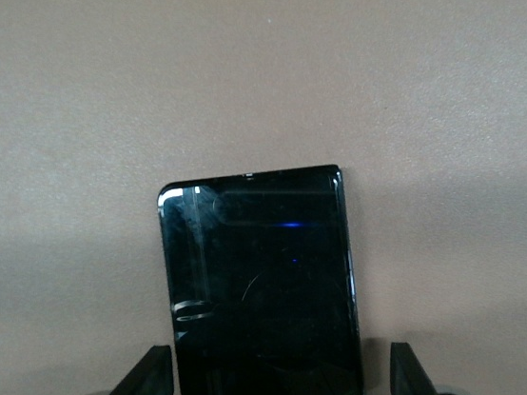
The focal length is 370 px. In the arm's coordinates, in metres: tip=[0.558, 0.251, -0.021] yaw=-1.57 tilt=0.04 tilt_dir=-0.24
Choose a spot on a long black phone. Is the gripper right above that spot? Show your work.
Long black phone: pixel (263, 304)
Going straight down, the gripper lands at: (283, 351)
Error right in the picture ≈ -0.005 m
Error up in the picture ≈ 0.029 m
Picture right, in the arm's axes = (cos(yaw), sin(yaw)) = (cos(-1.57), sin(-1.57)) = (0.001, -1.000)
Picture up, in the arm's axes = (-sin(yaw), cos(yaw)) = (1.000, 0.001)
Move = error right · picture right + error up · picture up = -0.005 · (0.001, -1.000) + 0.029 · (1.000, 0.001) = (0.029, 0.005) m
Target = tip + move = (0.558, 0.251) + (0.029, 0.005) = (0.587, 0.256) m
Distance to move = √(0.029² + 0.005²) = 0.029 m
Lined up (within 0.02 m)? 0.029 ≥ 0.02, so no
